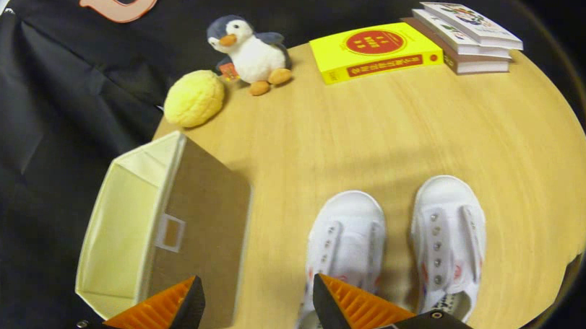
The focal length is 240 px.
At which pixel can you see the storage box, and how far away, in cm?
(166,225), 20.1 cm

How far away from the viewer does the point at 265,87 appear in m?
0.511

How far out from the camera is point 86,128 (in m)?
0.740

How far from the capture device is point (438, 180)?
0.794 feet

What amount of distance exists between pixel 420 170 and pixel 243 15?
68.5 cm

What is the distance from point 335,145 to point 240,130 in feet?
0.694

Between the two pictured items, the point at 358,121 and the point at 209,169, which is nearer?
the point at 209,169

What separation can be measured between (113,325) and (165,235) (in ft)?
0.488

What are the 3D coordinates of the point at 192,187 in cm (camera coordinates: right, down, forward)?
(-11.5, 2.9, 25.4)

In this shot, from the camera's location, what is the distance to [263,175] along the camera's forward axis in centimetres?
39.1

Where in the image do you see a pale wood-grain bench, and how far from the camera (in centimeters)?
(397, 131), 33.9 centimeters

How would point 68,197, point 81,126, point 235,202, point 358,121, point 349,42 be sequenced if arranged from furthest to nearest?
point 81,126 > point 68,197 > point 349,42 > point 358,121 > point 235,202

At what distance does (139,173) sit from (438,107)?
0.529 meters

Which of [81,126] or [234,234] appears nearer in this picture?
[234,234]

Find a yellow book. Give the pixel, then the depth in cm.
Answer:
(376, 50), 40.7 cm

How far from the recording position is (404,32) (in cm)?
41.6

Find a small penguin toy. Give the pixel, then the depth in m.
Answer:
[249,53], 0.459 m

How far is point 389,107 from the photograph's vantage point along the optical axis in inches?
14.55

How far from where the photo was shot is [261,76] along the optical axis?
492mm

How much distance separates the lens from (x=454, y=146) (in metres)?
0.287

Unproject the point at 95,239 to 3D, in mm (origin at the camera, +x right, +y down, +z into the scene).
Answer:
(-301, 128, 253)

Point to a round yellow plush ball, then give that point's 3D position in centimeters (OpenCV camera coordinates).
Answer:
(194, 99), at (-21.7, -17.5, 48.6)
